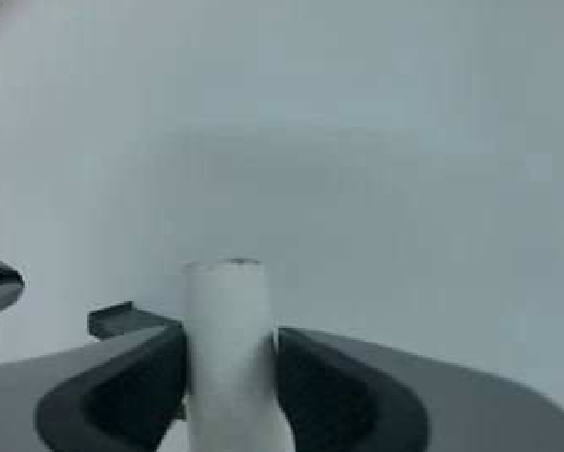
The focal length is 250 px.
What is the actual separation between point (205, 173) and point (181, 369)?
10.17 inches

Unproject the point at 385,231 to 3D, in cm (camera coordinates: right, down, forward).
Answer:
(12.0, 0.8, 29.1)

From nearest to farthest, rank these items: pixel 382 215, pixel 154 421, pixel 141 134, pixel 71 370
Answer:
pixel 71 370, pixel 154 421, pixel 382 215, pixel 141 134

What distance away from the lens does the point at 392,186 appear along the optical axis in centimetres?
29.3

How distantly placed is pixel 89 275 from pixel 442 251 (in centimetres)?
49.0

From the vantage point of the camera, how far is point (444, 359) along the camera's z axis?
0.27 meters

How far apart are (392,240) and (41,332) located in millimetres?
598

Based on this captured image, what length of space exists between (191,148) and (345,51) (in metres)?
0.26

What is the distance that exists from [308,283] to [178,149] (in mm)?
248

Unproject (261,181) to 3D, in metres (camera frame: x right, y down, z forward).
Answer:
(-0.024, -0.055, 0.307)

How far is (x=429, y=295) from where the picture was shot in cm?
28.1

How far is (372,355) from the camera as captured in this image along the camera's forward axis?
0.271 ft

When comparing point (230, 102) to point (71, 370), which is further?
point (230, 102)

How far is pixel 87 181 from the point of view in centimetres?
33.2

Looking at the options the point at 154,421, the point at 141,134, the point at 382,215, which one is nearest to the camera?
the point at 154,421

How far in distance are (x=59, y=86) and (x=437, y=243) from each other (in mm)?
733

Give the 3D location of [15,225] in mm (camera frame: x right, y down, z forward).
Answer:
(-543, 12, 346)

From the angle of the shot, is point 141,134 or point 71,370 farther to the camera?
point 141,134

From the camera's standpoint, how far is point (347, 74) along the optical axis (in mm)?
307

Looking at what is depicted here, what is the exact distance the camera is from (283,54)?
317mm

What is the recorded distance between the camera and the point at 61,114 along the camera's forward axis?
13.84 inches

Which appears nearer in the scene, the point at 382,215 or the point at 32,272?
the point at 382,215

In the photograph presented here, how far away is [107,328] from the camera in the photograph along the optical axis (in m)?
0.23
